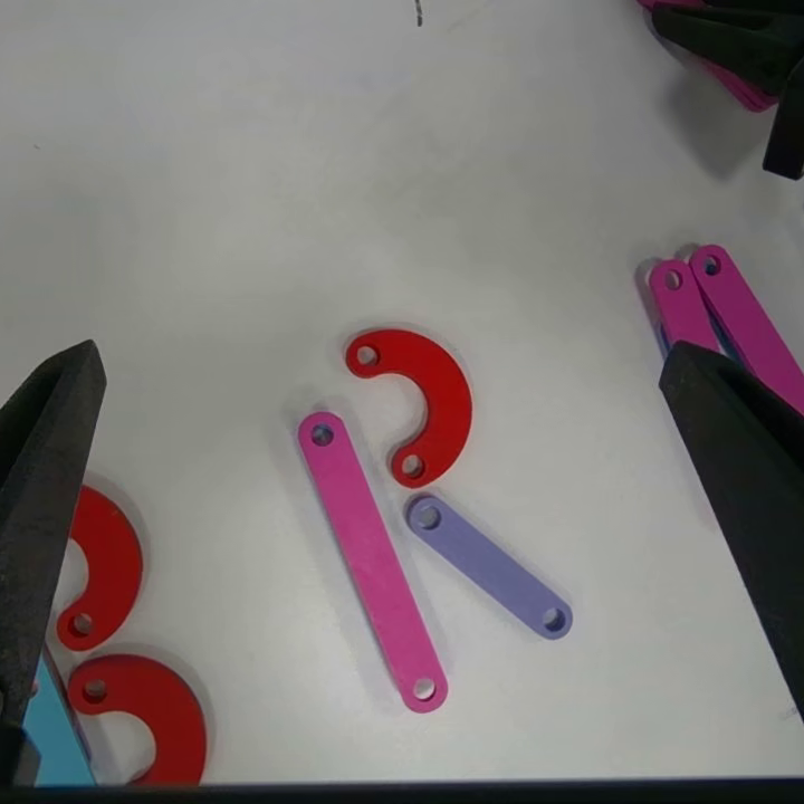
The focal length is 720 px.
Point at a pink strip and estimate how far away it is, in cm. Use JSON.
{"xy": [326, 448], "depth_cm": 29.7}
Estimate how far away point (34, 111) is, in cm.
30.3
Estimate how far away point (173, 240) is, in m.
0.306
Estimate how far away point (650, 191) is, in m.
0.332
